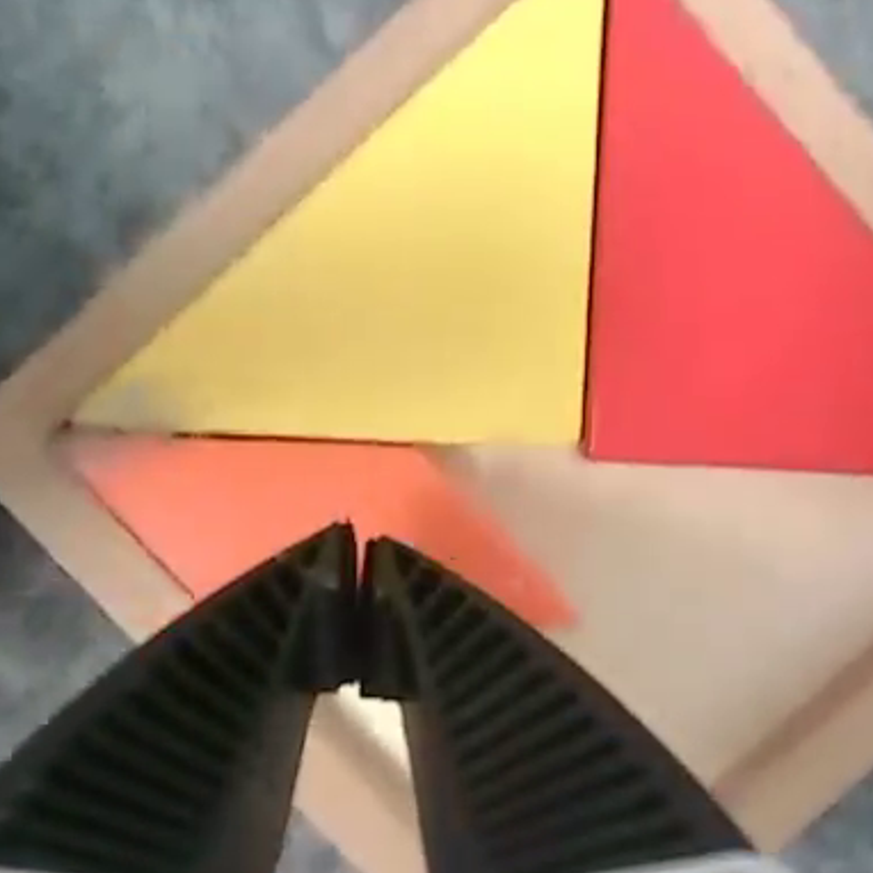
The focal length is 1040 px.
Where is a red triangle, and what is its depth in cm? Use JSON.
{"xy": [734, 284], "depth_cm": 14.1}
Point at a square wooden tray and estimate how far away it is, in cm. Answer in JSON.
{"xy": [810, 99], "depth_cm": 14.0}
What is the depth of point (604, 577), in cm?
15.1
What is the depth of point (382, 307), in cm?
14.0
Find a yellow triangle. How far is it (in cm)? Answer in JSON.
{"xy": [414, 293], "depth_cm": 14.0}
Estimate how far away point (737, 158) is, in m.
0.14
